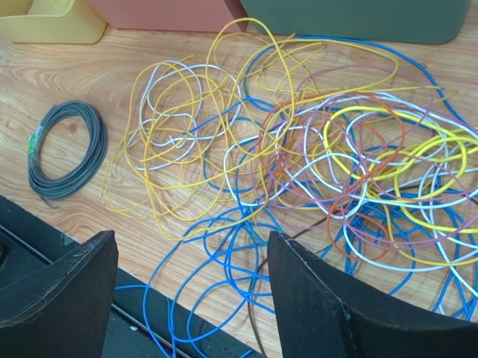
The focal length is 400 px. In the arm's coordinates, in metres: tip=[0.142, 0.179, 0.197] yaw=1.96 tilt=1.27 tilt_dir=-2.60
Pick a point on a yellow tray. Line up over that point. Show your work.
Yellow tray: pixel (49, 20)
Where the gripper would land: (302, 292)
Gap right in the image ≈ -0.262 m
Gap up in the image ≈ 0.337 m
Image right, in the arm's axes = (cos(yaw), sin(yaw)) = (cos(1.96), sin(1.96)) = (-0.379, 0.925)
Image up, in the arm's axes = (-sin(yaw), cos(yaw)) = (-0.925, -0.379)
Move = gap right · image right + gap up · image up = -0.262 · (-0.379, 0.925) + 0.337 · (-0.925, -0.379) = (-0.212, -0.370) m
Goal = tip + move = (0.142, 0.179) + (-0.212, -0.370) = (-0.070, -0.191) m
Distance to move = √((-0.212)² + (-0.370)²) = 0.426 m
Lined up before moving (within 0.02 m)? 0.426 ≥ 0.02, so no
